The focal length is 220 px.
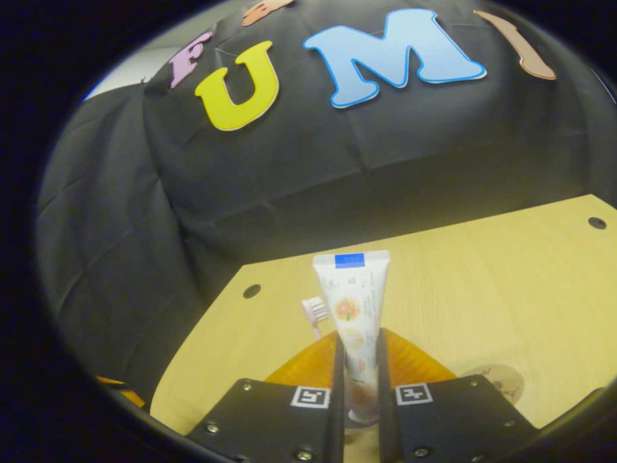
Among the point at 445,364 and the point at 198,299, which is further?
the point at 198,299

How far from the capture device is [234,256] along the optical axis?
2.585 feet

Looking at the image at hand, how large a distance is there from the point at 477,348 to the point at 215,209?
0.781 m

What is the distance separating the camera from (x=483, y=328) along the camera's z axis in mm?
179

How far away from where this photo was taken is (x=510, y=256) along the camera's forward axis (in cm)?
25.5

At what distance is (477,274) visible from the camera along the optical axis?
26.7 cm

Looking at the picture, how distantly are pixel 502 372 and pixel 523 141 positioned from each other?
0.520 metres

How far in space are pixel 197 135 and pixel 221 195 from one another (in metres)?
0.250

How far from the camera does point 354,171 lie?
0.473 metres

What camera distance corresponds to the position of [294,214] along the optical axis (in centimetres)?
59.2

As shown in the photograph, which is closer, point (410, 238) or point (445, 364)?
point (445, 364)

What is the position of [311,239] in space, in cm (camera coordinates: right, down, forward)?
(0.9, 2.6, 61.3)

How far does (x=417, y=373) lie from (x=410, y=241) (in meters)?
0.436

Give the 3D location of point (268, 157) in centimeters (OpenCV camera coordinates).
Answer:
(-11.1, -21.6, 53.2)

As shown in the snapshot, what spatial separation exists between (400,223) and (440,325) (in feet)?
1.042

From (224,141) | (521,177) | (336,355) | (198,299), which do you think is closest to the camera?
(336,355)

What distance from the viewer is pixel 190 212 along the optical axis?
2.490ft

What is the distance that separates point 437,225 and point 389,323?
318 millimetres

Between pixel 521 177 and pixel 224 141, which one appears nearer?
pixel 521 177

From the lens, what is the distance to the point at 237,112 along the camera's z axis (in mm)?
495

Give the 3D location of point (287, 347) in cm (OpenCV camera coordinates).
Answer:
(-4.6, 21.4, 31.0)

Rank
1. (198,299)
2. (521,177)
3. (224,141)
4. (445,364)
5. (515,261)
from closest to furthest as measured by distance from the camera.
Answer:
(445,364)
(515,261)
(521,177)
(224,141)
(198,299)

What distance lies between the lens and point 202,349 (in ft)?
1.253
